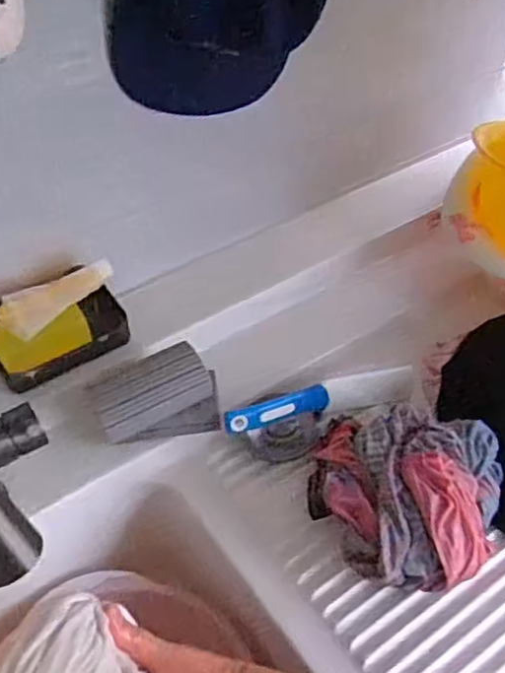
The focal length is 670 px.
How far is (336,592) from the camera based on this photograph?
55.4 cm

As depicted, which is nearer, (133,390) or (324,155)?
(133,390)

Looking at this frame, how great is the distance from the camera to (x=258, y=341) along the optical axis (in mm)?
745

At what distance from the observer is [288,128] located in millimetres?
770

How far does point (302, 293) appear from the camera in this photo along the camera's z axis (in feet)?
2.453

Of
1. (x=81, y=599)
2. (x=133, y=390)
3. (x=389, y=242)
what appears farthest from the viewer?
(x=389, y=242)

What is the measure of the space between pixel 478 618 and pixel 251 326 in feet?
1.215

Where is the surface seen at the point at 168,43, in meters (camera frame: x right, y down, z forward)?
(-0.068, -0.240, 0.572)

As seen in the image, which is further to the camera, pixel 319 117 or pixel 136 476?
pixel 319 117

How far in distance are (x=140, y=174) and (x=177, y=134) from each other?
0.191ft

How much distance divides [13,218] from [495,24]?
2.704 feet

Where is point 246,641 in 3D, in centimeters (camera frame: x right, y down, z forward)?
(-0.6, 27.9, 60.4)

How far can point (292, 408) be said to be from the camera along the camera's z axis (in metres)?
0.665

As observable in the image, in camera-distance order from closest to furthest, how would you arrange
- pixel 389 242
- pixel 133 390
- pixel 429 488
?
pixel 429 488
pixel 133 390
pixel 389 242

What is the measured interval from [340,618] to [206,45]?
48.5cm

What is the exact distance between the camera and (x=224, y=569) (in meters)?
0.634

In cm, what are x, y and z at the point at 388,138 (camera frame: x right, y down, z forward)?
(16.4, -23.8, 81.8)

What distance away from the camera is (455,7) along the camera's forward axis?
0.756 metres

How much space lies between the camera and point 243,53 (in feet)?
1.886

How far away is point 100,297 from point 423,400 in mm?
352

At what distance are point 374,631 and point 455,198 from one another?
0.460 meters

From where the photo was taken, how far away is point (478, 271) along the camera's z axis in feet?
2.388

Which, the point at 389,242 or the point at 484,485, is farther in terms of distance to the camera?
the point at 389,242
